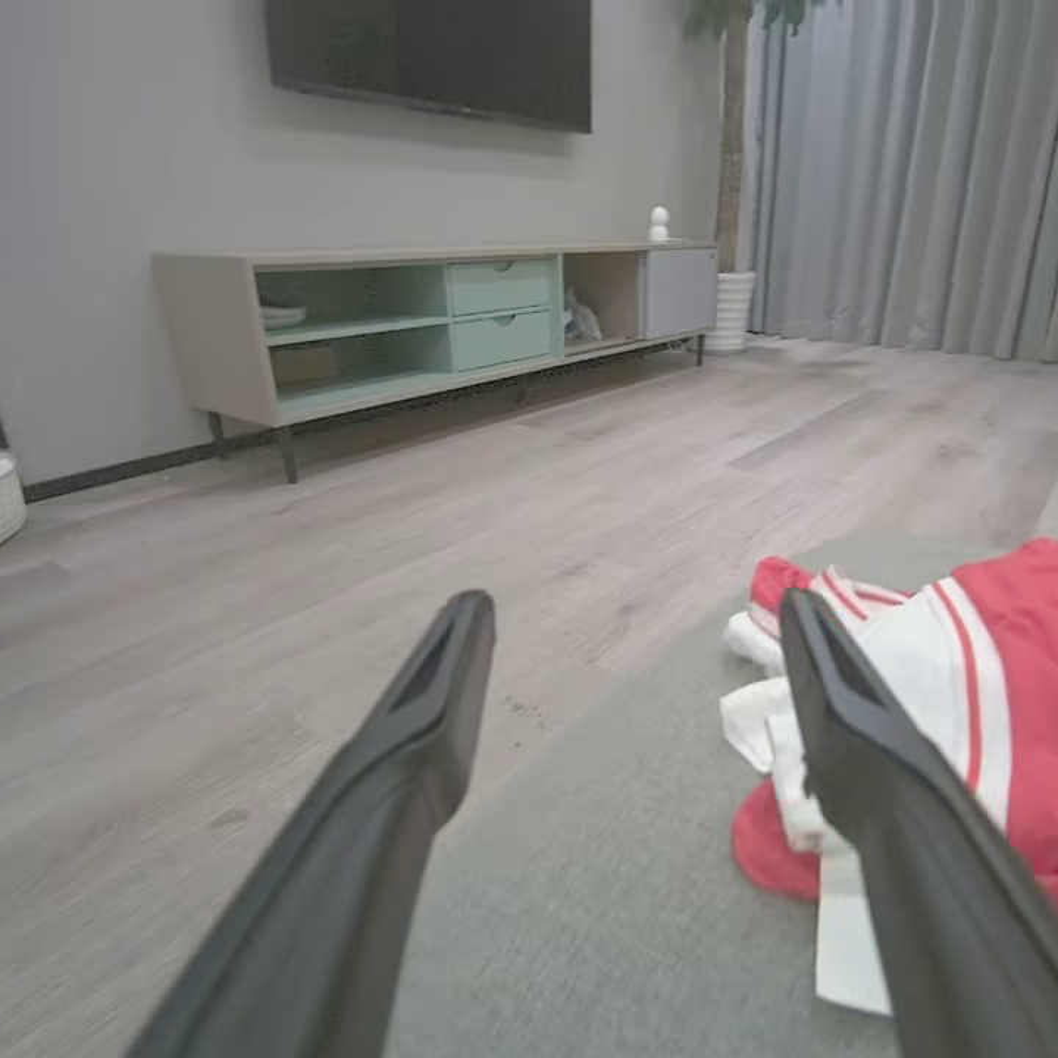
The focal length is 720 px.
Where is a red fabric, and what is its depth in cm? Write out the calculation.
Location: (782, 869)
Edges: (742, 804), (802, 898)
Size in the image = √((802 − 742)² + (898 − 804)²) = 112 px
Actual size ≈ 3.9 cm
Depth = focal length × actual size / size in the image = 720 × 3.9 / 112 = 25.1 cm
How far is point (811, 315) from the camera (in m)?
3.81
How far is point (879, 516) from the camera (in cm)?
153.9
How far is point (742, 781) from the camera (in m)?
0.29
